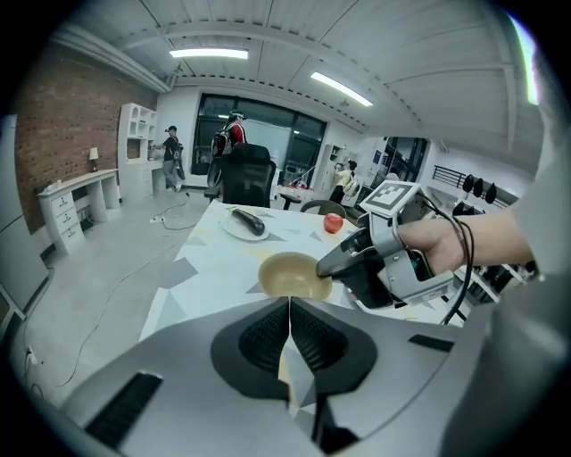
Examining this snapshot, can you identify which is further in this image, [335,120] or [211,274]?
[335,120]

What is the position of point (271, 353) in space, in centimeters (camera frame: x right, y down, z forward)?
(-1.1, 8.3, 7.3)

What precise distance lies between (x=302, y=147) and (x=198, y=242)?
4017 millimetres

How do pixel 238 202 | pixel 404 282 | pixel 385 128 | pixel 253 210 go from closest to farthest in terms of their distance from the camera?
pixel 404 282
pixel 253 210
pixel 238 202
pixel 385 128

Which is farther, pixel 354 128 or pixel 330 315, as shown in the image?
pixel 354 128

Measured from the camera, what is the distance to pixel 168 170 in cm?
229.7

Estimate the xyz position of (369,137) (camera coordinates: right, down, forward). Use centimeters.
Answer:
(240.6, -277.6, 315.3)

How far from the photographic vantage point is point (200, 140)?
274.3cm

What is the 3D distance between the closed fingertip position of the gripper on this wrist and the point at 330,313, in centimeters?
3.8

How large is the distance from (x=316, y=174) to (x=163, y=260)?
3.948 metres

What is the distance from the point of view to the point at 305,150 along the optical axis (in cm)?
351.3

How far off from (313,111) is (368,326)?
4220 mm

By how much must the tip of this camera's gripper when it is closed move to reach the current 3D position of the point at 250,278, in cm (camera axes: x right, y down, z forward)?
(-8.0, 3.8, 13.2)

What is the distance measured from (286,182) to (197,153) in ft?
8.435

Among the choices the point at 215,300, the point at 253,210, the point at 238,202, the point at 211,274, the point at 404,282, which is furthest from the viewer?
the point at 238,202

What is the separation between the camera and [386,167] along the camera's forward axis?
3854 millimetres

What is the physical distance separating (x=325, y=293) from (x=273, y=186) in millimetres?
3358

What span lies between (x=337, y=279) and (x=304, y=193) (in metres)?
3.690

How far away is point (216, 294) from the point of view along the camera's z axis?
192mm

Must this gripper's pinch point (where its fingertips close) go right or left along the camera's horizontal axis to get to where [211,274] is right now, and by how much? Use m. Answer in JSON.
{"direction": "left", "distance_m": 0.152}

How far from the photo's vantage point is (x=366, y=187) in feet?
12.484

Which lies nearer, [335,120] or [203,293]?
[203,293]

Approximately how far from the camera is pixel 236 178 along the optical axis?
108.5 cm

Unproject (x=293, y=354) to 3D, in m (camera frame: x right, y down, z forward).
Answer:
(0.007, 0.162, 0.139)

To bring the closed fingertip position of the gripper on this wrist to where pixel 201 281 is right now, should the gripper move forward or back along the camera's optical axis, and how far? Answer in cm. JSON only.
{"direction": "forward", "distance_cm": 9.4}

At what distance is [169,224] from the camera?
152.1 centimetres

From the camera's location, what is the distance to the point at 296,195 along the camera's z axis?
3630 millimetres
